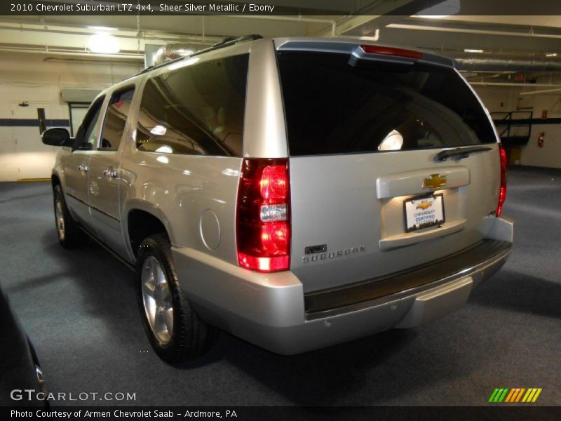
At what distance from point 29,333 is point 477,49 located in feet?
41.5

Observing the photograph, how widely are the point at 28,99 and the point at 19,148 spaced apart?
167 centimetres

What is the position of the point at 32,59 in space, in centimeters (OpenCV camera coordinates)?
(-794, -482, 1308)

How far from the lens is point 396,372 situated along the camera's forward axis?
2.30 metres

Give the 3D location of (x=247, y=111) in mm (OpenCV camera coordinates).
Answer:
(-140, -415, 1719)

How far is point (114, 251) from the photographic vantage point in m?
3.22

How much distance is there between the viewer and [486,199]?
2346 mm

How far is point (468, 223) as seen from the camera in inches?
89.7

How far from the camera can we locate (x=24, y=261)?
443 centimetres

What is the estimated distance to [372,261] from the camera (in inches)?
74.5

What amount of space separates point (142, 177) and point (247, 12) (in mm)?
7539

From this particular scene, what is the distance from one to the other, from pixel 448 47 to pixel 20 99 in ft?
44.0

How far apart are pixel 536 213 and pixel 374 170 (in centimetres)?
652

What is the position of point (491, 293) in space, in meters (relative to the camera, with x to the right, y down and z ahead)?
(1.78, 0.70, 3.45)

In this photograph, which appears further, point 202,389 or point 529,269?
point 529,269

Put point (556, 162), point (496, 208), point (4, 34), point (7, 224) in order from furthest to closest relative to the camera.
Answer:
1. point (556, 162)
2. point (4, 34)
3. point (7, 224)
4. point (496, 208)

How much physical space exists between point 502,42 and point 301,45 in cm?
1283

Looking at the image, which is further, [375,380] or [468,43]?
[468,43]

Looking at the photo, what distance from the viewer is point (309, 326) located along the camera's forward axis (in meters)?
1.63

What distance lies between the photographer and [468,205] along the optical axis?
87.8 inches

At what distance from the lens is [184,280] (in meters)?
2.02

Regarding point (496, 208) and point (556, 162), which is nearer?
point (496, 208)

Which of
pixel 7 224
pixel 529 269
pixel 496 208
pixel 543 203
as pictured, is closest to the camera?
pixel 496 208
